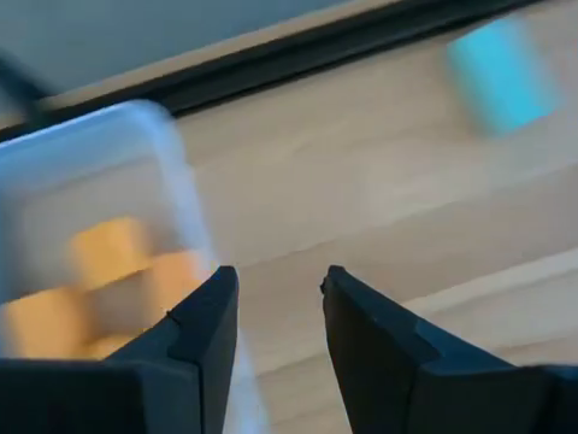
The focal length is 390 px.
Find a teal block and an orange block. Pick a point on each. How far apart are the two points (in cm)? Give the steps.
Teal block: pixel (502, 82), depth ≈ 22.4 cm
Orange block: pixel (110, 247), depth ≈ 21.1 cm
Offset in the image plane ≈ 24.2 cm
Depth offset = 22.4 − 21.1 = 1.3 cm
Distance = √(offset in the image plane² + depth offset²) = √(24.2² + 1.3²) = 24.2 cm
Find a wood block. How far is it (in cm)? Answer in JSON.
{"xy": [174, 275], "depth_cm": 21.8}
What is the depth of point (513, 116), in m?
0.22
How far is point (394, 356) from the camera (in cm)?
6.4
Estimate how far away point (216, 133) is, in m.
0.24
